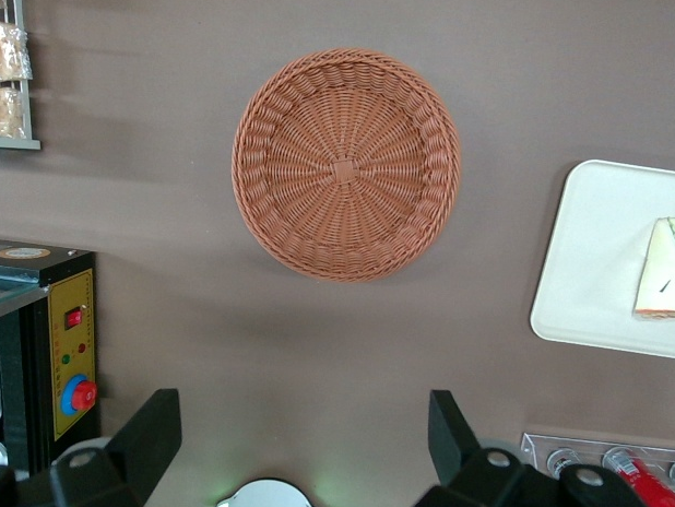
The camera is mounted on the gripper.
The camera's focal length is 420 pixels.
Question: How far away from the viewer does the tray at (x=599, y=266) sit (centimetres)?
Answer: 61.1

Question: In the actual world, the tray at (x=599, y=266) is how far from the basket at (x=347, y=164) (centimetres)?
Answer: 39.4

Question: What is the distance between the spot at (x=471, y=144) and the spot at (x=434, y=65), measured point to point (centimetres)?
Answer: 11.7

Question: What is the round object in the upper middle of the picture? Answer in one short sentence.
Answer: It is a shallow, brown woven basket.

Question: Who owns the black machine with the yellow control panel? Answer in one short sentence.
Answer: The photo can't show who owns the machine.

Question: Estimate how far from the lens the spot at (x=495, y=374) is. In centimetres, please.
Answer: 65.7

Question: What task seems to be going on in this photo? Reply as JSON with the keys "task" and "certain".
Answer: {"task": "a gripper with open jaws is above a table of food items and containers, probably to pick up and move an item", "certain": false}

